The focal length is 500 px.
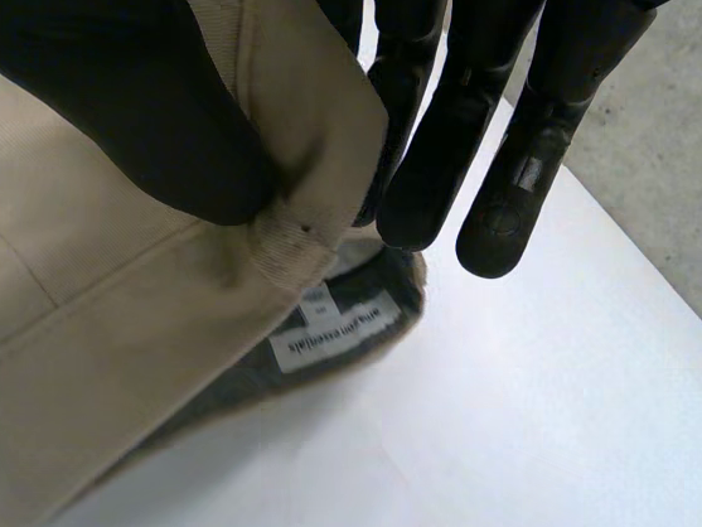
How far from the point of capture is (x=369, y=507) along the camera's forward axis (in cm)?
19.9

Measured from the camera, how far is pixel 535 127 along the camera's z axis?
0.378 ft

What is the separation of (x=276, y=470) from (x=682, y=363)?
1.507ft

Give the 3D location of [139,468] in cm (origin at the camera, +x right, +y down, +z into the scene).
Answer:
(-6.9, 6.7, 15.9)

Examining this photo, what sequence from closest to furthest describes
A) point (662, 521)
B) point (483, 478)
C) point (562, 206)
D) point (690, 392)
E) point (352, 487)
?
point (352, 487), point (483, 478), point (662, 521), point (690, 392), point (562, 206)

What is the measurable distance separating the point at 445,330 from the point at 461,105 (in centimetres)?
18.5

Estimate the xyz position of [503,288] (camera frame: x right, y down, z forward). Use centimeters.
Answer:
(11.0, 1.8, 36.1)

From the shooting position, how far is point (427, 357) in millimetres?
270

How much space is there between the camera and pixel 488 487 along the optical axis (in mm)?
243

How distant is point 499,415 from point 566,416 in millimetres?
65

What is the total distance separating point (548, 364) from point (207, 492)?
24.8 centimetres

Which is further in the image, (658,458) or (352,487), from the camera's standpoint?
(658,458)

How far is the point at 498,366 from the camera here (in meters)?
0.302

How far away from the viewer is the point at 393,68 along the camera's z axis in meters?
0.132

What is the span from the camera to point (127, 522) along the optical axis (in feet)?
0.485

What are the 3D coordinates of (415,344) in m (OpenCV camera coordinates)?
(0.035, 0.044, 0.271)

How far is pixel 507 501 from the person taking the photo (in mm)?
244

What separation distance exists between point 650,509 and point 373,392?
21.2 centimetres

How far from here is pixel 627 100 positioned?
1.948 feet

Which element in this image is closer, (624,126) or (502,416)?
(502,416)

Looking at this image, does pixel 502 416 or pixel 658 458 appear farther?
pixel 658 458

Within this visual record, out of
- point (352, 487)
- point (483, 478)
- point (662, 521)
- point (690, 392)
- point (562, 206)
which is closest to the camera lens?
point (352, 487)

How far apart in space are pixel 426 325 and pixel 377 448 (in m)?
0.087
